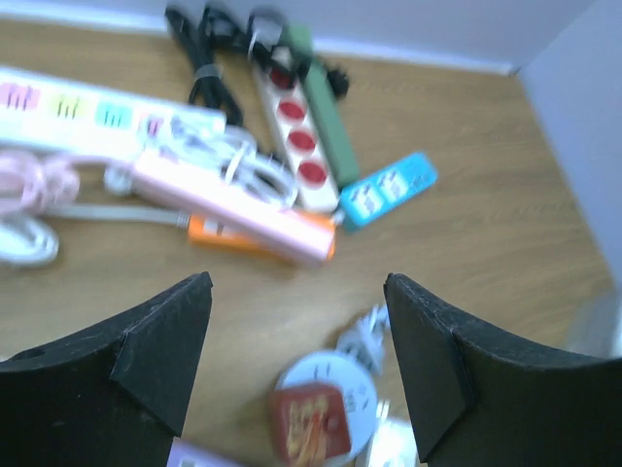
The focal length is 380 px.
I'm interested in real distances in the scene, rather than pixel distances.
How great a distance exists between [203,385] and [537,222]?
558 millimetres

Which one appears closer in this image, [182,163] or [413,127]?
[182,163]

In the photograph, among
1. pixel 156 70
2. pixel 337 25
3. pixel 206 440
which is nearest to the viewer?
pixel 206 440

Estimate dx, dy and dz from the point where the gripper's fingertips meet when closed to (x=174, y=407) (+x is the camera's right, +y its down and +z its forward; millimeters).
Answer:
(-35, 33, -39)

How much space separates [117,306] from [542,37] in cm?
82.7

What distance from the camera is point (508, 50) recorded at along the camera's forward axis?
0.71 metres

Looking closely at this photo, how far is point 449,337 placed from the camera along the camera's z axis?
0.09 meters

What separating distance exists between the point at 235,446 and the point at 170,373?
11.39 inches

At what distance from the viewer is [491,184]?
606mm

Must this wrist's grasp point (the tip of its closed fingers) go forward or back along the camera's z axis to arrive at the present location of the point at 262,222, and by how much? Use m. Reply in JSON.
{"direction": "forward", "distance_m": 0.211}

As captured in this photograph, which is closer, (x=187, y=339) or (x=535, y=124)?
(x=187, y=339)

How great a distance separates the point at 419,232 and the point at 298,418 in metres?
0.31

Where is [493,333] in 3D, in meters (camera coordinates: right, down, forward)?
(0.042, 0.022, 0.087)

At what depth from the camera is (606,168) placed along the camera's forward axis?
2.145 ft

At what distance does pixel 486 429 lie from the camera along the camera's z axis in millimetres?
68

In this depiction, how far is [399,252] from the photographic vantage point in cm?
49.6

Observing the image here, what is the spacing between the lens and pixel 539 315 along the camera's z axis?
0.54 m

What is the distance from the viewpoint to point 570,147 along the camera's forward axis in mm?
706

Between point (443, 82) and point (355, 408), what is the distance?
1.832 ft

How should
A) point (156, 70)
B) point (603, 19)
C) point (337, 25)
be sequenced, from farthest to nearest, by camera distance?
point (603, 19), point (337, 25), point (156, 70)

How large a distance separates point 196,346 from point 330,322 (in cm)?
30.7

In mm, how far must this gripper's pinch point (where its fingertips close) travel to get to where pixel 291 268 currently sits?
287

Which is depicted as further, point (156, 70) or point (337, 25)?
point (337, 25)

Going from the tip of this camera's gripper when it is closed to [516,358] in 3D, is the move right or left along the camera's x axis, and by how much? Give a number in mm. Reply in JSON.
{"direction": "right", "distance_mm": 42}

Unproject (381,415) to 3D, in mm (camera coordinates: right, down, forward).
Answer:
(68, 178, 382)

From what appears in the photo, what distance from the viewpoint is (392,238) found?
0.50 metres

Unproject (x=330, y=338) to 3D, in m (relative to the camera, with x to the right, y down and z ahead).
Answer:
(0.019, 0.110, 0.421)
